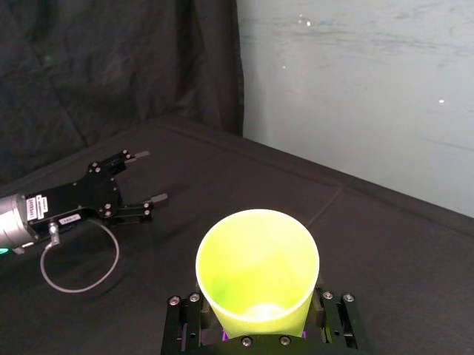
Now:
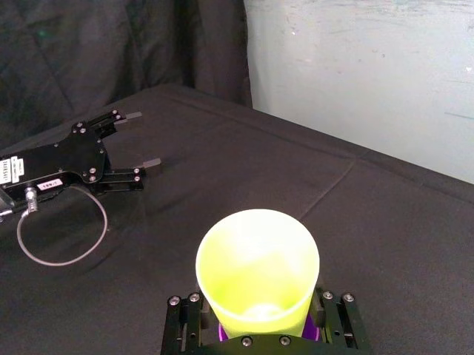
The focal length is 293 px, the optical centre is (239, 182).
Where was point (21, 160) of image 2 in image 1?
[44, 199]
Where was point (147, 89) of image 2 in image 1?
[148, 121]
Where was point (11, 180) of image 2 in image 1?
[37, 216]
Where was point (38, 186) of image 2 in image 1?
[60, 221]
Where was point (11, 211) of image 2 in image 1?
[32, 242]
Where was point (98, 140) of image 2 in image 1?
[112, 178]
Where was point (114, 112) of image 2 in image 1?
[124, 151]
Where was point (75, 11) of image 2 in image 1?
[85, 54]
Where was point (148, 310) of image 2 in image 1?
[157, 331]
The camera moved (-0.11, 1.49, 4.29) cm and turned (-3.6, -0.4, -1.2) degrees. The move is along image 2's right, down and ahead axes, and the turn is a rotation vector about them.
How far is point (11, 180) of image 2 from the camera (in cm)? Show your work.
Same point in image 1: (37, 216)
Lens distortion: small
Corrected for the turn = (37, 216) rotated by (3.6, 0.4, 1.2) degrees = (40, 193)
Disparity in x = 40 - 11 = 29 px
Pixels from centre = 40 - 239 = -199 px
Depth = (focal length × move right - pixels from centre × move ahead) / disparity = (293 × (-0.11) - (-199) × 4.29) / 29 = (-32.23 - (-853.71)) / 29 = 821.48 / 29 = 28.3 cm
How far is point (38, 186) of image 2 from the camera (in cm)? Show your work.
Same point in image 1: (60, 221)
Lens distortion: small
Corrected for the turn = (60, 221) rotated by (3.6, 0.4, 1.2) degrees = (63, 199)
Disparity in x = 63 - 38 = 25 px
Pixels from centre = 63 - 239 = -176 px
Depth = (focal length × move right - pixels from centre × move ahead) / disparity = (293 × (-0.11) - (-176) × 4.29) / 25 = (-32.23 - (-755.04)) / 25 = 722.81 / 25 = 28.9 cm
